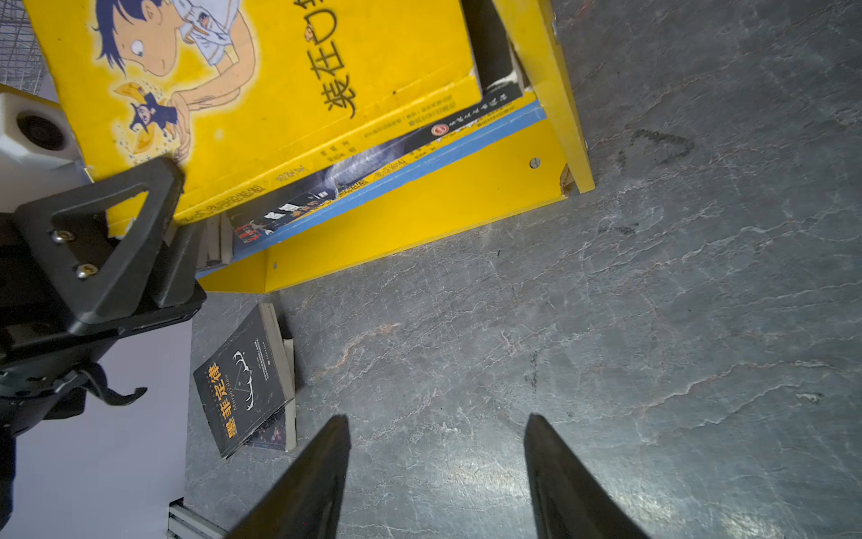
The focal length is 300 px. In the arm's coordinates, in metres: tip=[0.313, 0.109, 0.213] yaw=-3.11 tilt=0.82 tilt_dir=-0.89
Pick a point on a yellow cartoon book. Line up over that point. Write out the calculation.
Yellow cartoon book: at (261, 88)
Going straight down, the gripper lands at: (559, 354)
Offset right in the image ≈ -0.076 m
Offset up in the image ≈ 0.128 m
Image right, in the arm's axes = (cos(yaw), sin(yaw)) = (cos(-3.11), sin(-3.11)) = (-1.000, -0.032)
Image up, in the arm's axes = (-sin(yaw), cos(yaw)) = (0.032, -1.000)
Move = offset right * image right + offset up * image up = -0.076 * (-1.000, -0.032) + 0.128 * (0.032, -1.000) = (0.080, -0.126) m
New position = tip + move = (0.313, 0.109) + (0.080, -0.126) = (0.393, -0.017) m
Length of the move = sqrt(0.080^2 + (-0.126)^2) = 0.149 m
Lined up already (within 0.02 m)? 0.149 >= 0.02, so no
